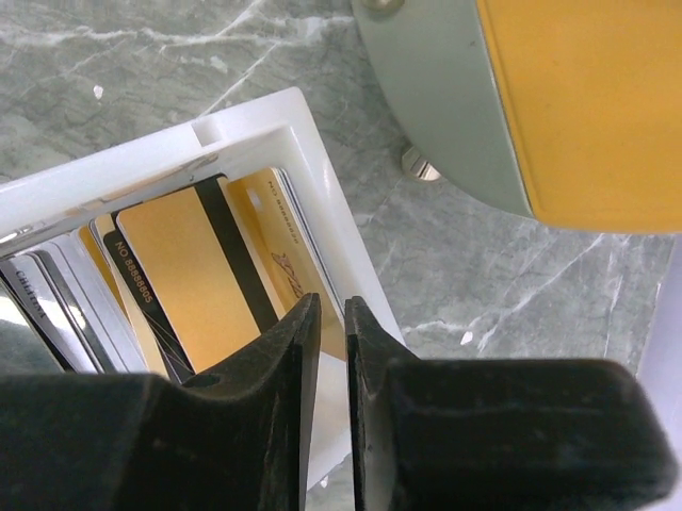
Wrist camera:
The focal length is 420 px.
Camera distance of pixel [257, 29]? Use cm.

20.6 cm

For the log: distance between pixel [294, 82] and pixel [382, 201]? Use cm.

7.9 cm

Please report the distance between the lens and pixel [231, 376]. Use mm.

78 mm

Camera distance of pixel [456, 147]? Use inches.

7.1 in

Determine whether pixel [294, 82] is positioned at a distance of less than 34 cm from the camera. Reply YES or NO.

YES

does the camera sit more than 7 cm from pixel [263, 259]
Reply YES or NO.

YES

